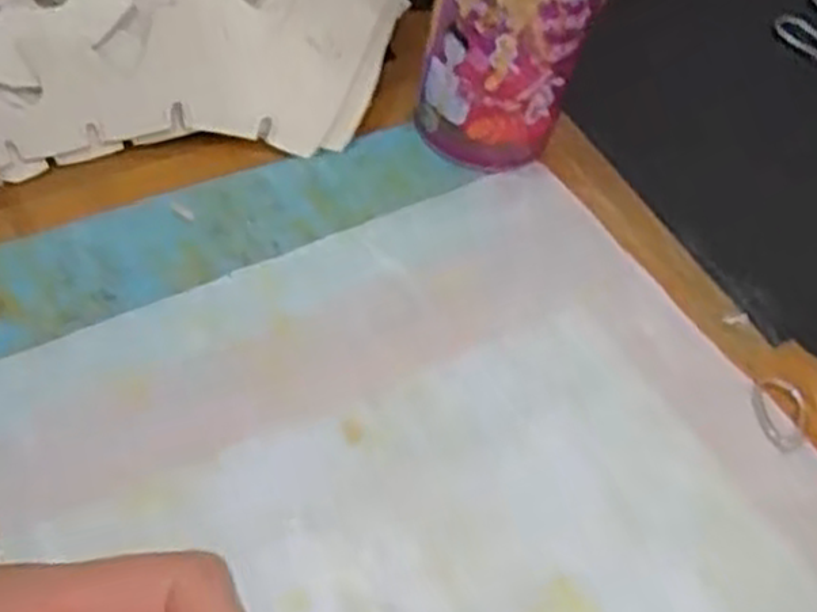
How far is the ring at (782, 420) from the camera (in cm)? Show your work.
Endpoints: (781, 382), (781, 452)
True size ≈ 2.6 cm
Apparent size = 452 - 382 = 70 px
Focal length ≈ 1020 px
Depth = focal length * true size / apparent size = 1020 * 2.6 / 70 = 37.9 cm
